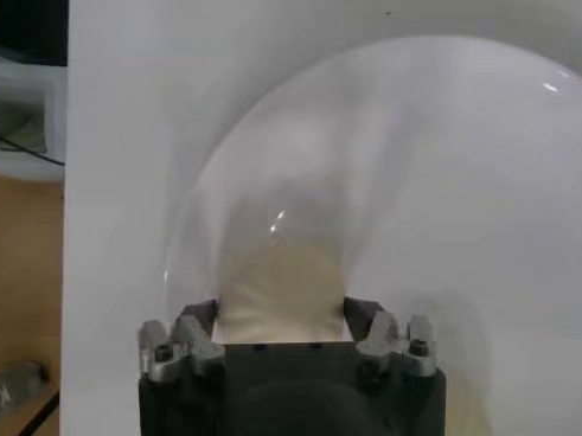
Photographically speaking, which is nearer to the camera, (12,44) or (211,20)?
(211,20)

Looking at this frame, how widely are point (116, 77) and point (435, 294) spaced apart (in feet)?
0.825

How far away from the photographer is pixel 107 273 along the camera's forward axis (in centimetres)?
25.1

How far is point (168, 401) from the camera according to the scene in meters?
0.132

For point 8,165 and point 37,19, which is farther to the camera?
point 8,165

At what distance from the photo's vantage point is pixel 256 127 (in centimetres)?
22.9

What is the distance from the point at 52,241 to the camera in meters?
0.964

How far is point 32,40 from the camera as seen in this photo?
67.1cm

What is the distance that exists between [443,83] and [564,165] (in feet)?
0.303

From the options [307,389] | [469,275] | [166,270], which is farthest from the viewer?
[469,275]

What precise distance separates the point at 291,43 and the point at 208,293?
0.169 meters

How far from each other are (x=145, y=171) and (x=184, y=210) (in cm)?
4.9

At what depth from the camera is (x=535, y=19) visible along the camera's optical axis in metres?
0.260

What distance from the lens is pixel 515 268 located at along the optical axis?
25.9 cm

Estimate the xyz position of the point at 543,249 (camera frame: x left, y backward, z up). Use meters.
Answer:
(-0.162, -0.258, -0.020)

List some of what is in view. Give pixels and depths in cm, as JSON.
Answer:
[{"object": "plate", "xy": [458, 178], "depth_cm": 25.4}]

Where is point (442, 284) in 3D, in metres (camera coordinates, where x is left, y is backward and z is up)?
(-0.098, -0.258, -0.044)

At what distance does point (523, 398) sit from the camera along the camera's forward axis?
263 millimetres
